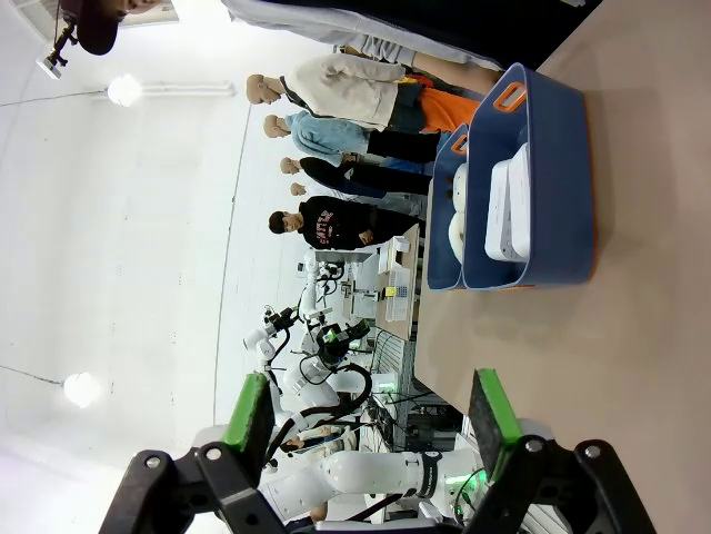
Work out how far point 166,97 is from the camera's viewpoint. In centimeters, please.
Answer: 434.0 centimeters
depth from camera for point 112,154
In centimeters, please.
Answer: 412.4 centimeters
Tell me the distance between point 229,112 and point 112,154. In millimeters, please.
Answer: 1547 millimeters
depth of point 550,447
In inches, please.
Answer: 4.0 inches
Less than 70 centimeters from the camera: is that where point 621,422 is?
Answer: Yes
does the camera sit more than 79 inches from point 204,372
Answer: Yes
